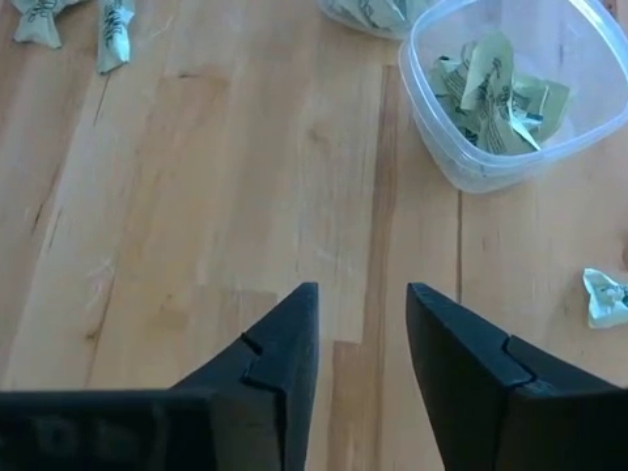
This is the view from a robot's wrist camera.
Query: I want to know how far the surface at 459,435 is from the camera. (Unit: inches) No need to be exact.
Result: approximately 3 in
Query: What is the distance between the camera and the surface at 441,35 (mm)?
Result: approximately 198 mm
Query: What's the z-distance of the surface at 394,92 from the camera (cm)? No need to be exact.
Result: approximately 24 cm
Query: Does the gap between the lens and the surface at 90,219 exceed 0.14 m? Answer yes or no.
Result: yes
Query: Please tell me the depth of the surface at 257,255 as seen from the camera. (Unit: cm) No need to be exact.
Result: approximately 22 cm
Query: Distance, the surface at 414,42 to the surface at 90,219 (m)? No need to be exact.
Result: approximately 0.19 m
